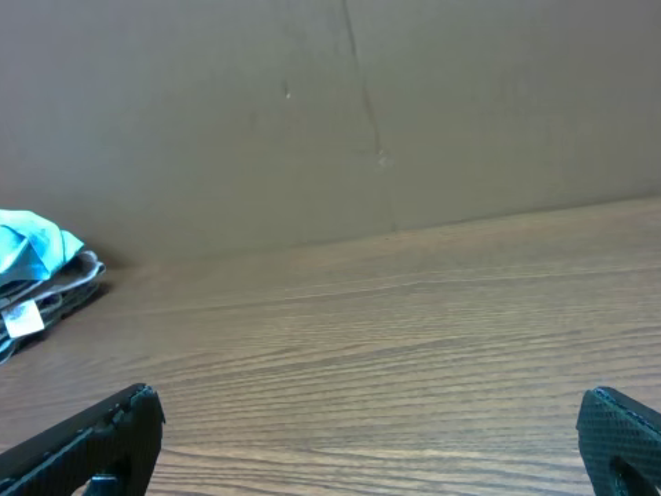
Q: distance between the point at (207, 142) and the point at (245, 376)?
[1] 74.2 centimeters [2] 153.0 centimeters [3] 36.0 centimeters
3
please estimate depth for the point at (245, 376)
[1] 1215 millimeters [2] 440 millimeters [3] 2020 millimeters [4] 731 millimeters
2
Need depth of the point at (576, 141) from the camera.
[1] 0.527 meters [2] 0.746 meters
1
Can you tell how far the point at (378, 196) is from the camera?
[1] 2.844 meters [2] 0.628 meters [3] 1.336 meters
2
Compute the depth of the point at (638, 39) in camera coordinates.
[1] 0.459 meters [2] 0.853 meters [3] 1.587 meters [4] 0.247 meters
1
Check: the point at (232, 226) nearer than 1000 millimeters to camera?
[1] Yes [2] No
1
